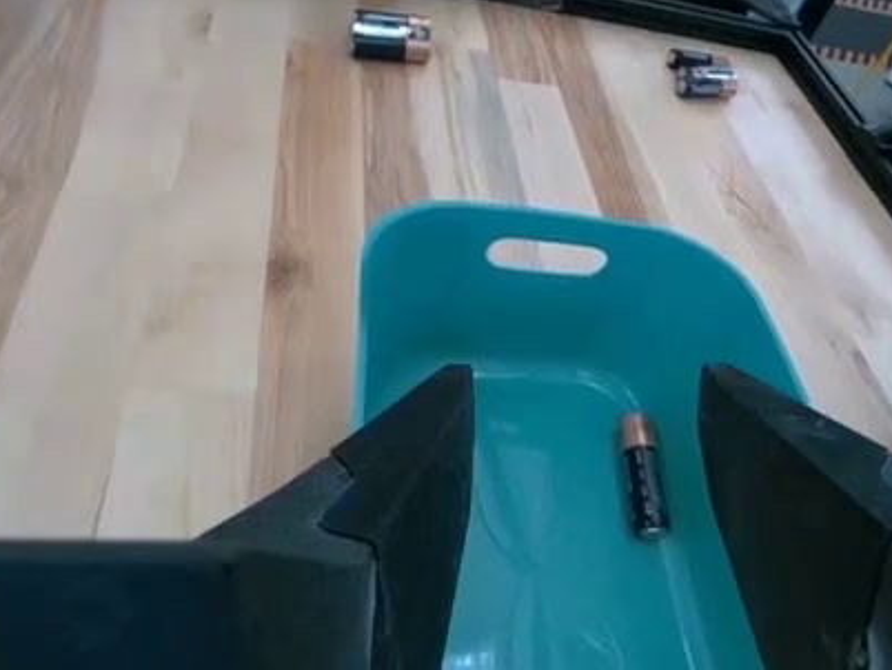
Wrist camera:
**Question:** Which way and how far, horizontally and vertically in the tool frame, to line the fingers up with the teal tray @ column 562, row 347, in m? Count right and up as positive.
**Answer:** (0.009, -0.081)

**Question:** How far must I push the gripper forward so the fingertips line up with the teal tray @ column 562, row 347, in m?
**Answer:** 0.180

